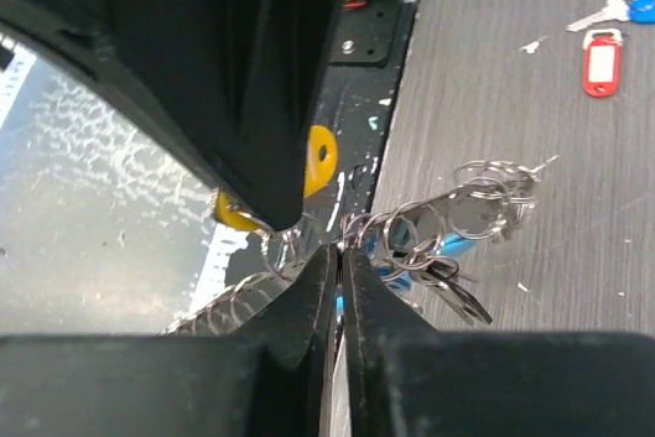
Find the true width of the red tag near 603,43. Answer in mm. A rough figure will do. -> 23
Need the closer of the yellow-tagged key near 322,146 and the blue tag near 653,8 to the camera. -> yellow-tagged key
